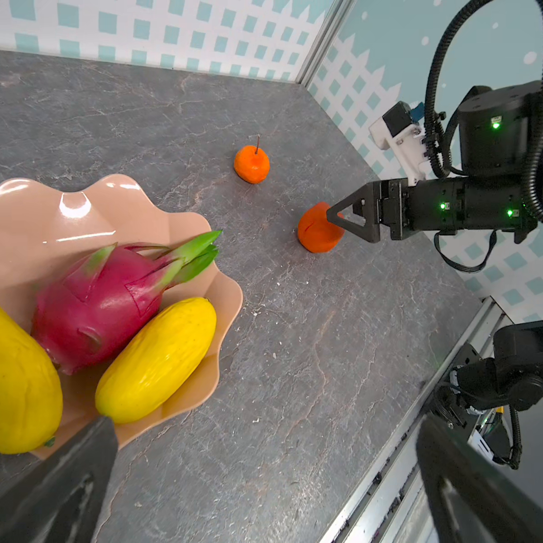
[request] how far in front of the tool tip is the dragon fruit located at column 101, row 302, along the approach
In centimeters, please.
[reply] About 13.6cm.
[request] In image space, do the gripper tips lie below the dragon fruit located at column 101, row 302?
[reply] Yes.
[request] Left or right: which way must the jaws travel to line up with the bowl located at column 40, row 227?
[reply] Confirmed: left.
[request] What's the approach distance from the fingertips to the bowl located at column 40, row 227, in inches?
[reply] 8.6in from the fingertips.
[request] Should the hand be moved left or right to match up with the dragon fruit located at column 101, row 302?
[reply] My answer: left.
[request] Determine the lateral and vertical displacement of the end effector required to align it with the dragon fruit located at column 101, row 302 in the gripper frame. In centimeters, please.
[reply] Move 12.3cm left and 4.3cm down.
